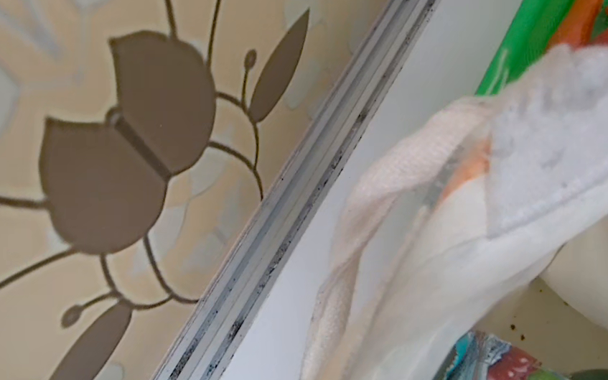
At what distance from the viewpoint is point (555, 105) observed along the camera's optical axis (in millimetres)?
98

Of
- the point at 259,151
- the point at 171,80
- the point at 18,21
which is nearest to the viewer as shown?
the point at 18,21

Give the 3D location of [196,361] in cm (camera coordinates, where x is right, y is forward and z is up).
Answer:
(-10.7, 47.4, -15.9)

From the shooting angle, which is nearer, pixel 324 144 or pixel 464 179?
pixel 464 179

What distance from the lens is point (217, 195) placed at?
45.1cm

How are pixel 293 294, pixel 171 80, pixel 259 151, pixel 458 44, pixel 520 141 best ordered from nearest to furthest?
pixel 520 141 < pixel 171 80 < pixel 293 294 < pixel 259 151 < pixel 458 44

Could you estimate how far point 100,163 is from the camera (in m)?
0.307

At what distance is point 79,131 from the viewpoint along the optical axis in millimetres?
283

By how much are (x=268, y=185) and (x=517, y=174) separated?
1.479ft

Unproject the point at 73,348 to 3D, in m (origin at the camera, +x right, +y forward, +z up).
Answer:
(-0.174, 0.360, -0.112)

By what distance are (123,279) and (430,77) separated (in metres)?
0.363

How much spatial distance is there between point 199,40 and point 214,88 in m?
0.045

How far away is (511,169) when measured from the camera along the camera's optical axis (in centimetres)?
9.7

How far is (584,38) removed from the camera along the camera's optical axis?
0.467 metres

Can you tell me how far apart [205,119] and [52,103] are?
0.137 m

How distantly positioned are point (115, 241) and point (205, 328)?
183 millimetres

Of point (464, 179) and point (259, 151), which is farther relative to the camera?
point (259, 151)

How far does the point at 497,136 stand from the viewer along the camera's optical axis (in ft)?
0.322

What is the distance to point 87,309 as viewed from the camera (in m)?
0.355

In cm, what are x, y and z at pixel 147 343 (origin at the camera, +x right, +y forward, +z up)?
(-14.8, 45.4, -13.7)

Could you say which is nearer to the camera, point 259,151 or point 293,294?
point 293,294

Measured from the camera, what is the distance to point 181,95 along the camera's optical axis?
34.8 centimetres

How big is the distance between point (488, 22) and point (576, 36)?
10.1 cm
